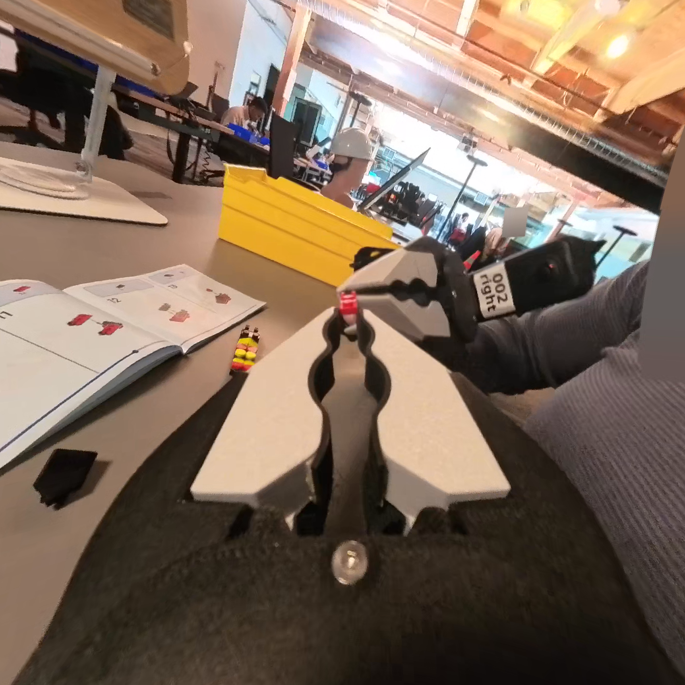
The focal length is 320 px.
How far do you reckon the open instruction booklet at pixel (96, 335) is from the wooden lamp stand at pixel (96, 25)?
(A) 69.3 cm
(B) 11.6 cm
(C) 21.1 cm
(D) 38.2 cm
(D) 38.2 cm
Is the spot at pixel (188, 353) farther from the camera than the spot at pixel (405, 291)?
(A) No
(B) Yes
(B) Yes
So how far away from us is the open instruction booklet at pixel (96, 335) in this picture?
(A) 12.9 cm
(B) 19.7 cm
(B) 19.7 cm
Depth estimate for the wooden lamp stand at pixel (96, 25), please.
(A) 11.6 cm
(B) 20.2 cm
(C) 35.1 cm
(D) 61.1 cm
(C) 35.1 cm
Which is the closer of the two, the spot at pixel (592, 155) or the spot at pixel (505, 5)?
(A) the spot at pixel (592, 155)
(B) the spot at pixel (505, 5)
(B) the spot at pixel (505, 5)
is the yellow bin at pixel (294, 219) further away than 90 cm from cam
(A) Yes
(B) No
(B) No
